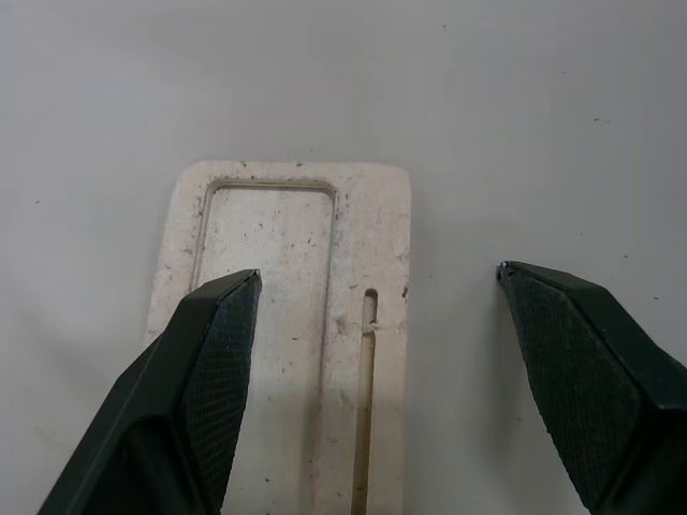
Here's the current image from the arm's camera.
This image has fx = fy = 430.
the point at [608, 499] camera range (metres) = 0.066
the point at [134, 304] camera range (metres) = 0.102
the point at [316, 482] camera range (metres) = 0.089
